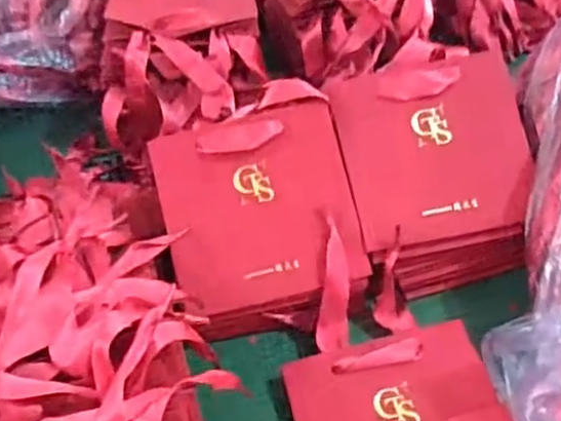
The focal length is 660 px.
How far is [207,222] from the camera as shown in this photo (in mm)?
498

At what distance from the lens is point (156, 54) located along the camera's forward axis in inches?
22.99

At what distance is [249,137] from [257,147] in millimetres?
10

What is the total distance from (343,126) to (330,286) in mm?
124

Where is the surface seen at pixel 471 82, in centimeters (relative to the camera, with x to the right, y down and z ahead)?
(14.7, -9.8, 51.5)

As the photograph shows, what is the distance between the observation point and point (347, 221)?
0.492 meters

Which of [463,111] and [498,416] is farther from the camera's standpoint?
[463,111]

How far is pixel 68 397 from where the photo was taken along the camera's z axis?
0.353 metres

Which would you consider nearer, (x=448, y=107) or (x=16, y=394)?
(x=16, y=394)

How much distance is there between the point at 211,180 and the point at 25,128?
12.14 inches

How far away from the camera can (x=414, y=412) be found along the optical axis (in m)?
0.456

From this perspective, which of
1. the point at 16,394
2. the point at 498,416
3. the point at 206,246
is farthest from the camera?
the point at 206,246

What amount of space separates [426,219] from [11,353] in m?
0.304

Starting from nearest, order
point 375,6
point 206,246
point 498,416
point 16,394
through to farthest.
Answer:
point 16,394, point 498,416, point 206,246, point 375,6

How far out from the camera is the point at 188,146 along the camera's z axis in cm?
49.9

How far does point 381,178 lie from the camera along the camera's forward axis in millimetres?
511

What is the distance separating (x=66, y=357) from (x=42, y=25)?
426 millimetres

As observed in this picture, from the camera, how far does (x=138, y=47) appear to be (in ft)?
1.891

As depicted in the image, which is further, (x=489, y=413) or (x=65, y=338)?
(x=489, y=413)

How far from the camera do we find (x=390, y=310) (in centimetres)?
50.5

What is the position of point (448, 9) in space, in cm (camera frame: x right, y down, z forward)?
(18.5, -22.1, 73.7)

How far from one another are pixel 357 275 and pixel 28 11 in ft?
1.449

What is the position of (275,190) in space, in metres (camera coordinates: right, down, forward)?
(-0.004, -0.015, 0.498)
